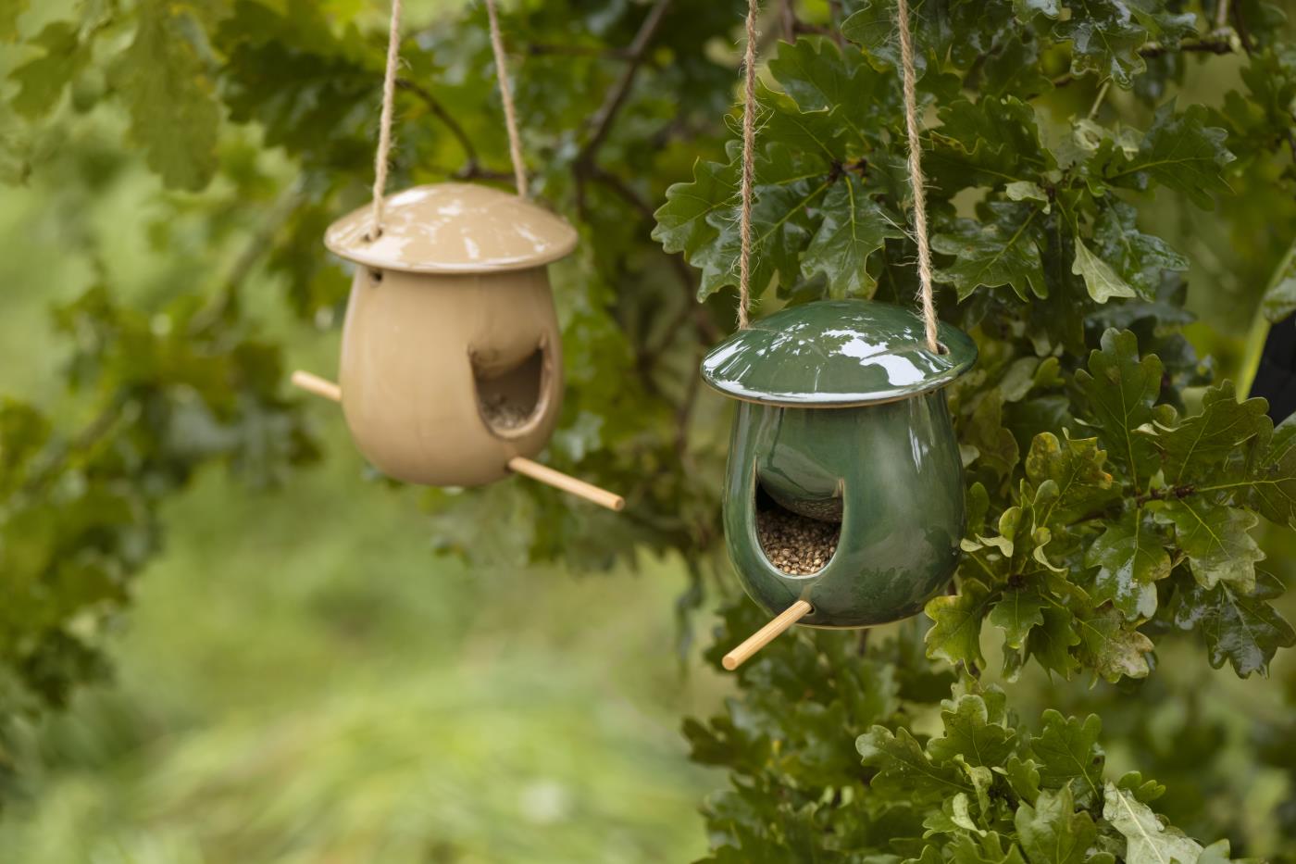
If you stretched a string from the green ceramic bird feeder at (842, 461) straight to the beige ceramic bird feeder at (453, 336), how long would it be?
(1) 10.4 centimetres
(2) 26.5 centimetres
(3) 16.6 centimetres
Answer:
2
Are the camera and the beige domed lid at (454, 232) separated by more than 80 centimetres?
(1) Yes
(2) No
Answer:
1
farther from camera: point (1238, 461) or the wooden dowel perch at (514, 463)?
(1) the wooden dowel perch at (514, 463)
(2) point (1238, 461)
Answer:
1
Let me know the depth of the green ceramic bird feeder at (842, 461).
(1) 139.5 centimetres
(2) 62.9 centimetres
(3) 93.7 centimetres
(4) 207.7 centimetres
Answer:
3
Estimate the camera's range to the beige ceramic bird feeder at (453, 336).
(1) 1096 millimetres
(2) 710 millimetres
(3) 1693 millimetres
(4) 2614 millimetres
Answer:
1
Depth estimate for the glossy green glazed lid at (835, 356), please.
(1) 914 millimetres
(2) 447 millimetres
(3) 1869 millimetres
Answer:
1
